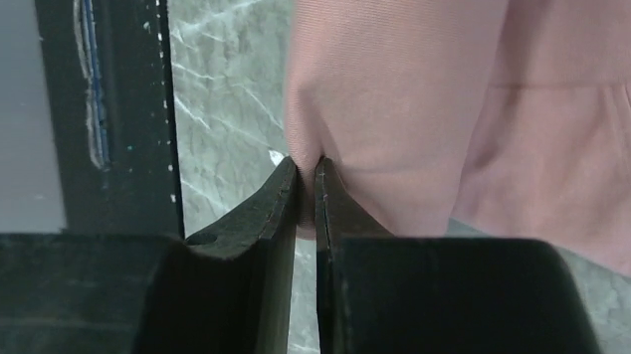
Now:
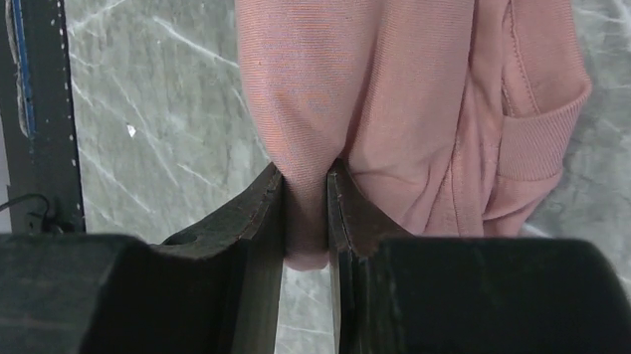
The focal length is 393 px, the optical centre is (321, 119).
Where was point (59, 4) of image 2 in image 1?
[158, 2]
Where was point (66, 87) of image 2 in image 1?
[165, 105]
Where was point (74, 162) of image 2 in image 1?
[173, 198]
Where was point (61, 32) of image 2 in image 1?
[159, 37]
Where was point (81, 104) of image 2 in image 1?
[189, 127]
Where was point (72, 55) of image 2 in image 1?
[176, 65]
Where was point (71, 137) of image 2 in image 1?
[170, 167]
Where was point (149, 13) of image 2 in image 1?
hidden
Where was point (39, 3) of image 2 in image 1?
[124, 2]
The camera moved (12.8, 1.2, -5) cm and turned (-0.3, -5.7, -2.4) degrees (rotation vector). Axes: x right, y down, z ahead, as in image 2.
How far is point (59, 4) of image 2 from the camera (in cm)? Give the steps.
Match in image 1: (158, 2)
Lens distortion: small
Without the rotation = (158, 2) rotated by (0.3, 5.7, 2.4) degrees = (207, -2)
Parallax in x = 207 - 59 = 148 px
Pixels from centre = 207 - 321 = -114 px
Depth = (focal length · move right - pixels from centre · move ahead) / parallax = (393 · 12.8 - (-114) · (-5)) / 148 = (5030.4 - 570) / 148 = 4460.4 / 148 = 30.1 cm
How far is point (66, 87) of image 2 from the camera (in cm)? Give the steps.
Match in image 1: (165, 105)
Lens distortion: small
Without the rotation = (165, 105) rotated by (0.3, 5.7, 2.4) degrees = (209, 98)
Parallax in x = 209 - 66 = 143 px
Pixels from centre = 209 - 321 = -112 px
Depth = (focal length · move right - pixels from centre · move ahead) / parallax = (393 · 12.8 - (-112) · (-5)) / 143 = (5030.4 - 560) / 143 = 4470.4 / 143 = 31.3 cm
